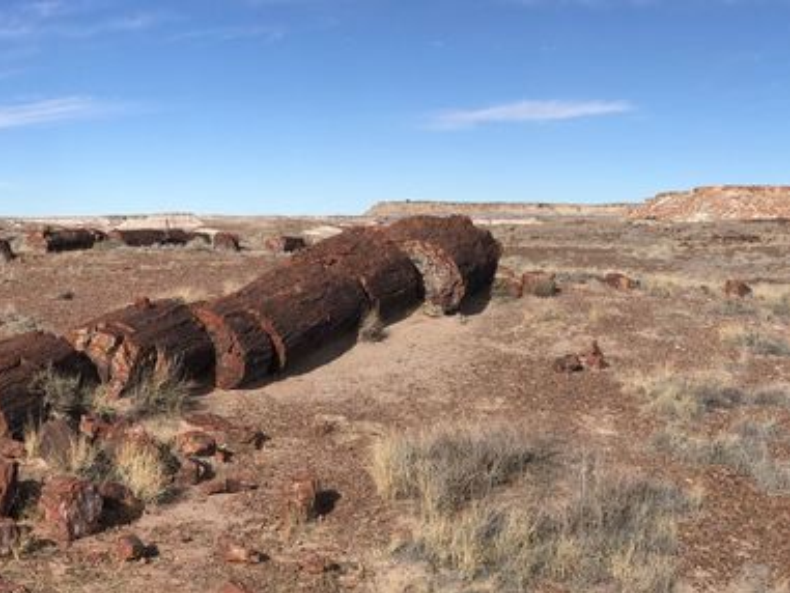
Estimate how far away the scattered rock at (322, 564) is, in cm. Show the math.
Edges: (298, 564), (339, 564)
Real span ≈ 31.1 cm
Span in pixels = 339 − 298 = 41 px
Focal length ≈ 950 px
Depth = focal length × real span / span in pixels = 950 × 31.1 / 41 = 720.6 cm
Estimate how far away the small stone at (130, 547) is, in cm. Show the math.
Edges: (111, 549), (149, 549)
Real span ≈ 29.3 cm
Span in pixels = 149 − 111 = 38 px
Depth = focal length × real span / span in pixels = 950 × 29.3 / 38 = 732.5 cm
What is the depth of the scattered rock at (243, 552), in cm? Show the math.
Edges: (218, 545), (267, 559)
Real span ≈ 39.4 cm
Span in pixels = √((267 − 218)² + (559 − 545)²) = 51 px
Depth = focal length × real span / span in pixels = 950 × 39.4 / 51 = 733.9 cm
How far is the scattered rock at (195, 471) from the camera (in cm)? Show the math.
Edges: (176, 473), (215, 473)
Real span ≈ 37.2 cm
Span in pixels = 215 − 176 = 39 px
Depth = focal length × real span / span in pixels = 950 × 37.2 / 39 = 906.2 cm
